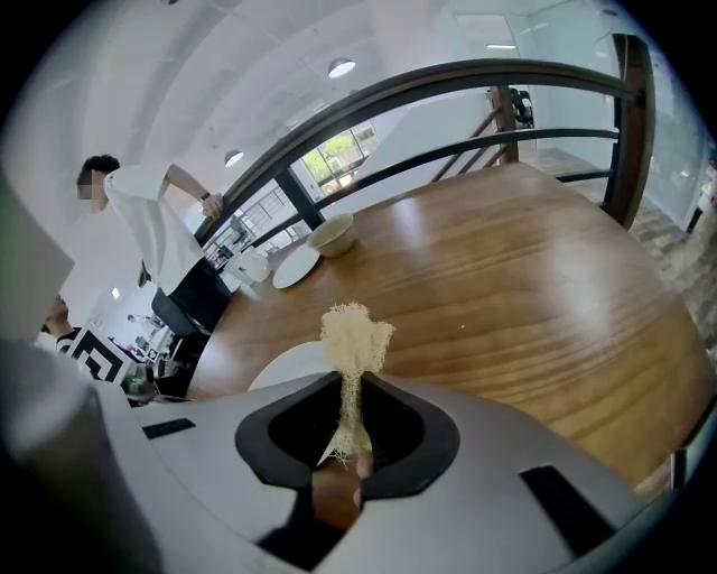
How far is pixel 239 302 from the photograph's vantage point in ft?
1.55

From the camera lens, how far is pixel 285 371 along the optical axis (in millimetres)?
205

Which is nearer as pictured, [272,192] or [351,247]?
[351,247]

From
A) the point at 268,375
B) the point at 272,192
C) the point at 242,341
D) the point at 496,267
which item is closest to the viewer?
the point at 496,267

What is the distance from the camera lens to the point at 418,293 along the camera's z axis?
0.20 meters

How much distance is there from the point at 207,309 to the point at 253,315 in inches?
22.17

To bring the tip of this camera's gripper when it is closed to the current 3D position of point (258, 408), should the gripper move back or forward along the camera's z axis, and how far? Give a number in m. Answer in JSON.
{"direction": "back", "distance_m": 0.051}

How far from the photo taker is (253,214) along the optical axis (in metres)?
3.49

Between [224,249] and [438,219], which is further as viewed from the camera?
[224,249]

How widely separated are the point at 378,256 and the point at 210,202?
0.66 m

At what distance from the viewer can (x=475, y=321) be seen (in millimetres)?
151

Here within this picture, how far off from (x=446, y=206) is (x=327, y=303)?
0.935 ft

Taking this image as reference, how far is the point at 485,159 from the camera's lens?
1.23 metres

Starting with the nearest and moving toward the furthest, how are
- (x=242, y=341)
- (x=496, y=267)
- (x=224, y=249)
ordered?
(x=496, y=267), (x=242, y=341), (x=224, y=249)

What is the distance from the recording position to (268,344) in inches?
10.94

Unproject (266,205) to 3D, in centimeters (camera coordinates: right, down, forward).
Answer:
(-216.8, -194.5, 358.1)

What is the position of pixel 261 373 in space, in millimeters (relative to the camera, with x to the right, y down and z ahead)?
(-145, 134, 224)

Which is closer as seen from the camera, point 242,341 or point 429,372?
point 429,372

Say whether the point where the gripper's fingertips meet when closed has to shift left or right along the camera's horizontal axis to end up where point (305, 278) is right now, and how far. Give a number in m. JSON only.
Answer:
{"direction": "left", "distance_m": 0.103}

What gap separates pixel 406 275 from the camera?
23.3 centimetres

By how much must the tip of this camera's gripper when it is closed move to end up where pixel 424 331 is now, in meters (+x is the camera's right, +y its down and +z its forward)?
(0.080, -0.005, 0.066)

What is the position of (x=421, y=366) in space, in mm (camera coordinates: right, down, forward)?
(64, 78, 151)

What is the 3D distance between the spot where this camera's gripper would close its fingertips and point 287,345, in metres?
0.18

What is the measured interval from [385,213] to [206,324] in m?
0.93

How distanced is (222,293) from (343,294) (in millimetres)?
822

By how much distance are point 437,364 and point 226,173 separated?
4598mm

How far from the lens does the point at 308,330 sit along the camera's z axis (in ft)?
0.83
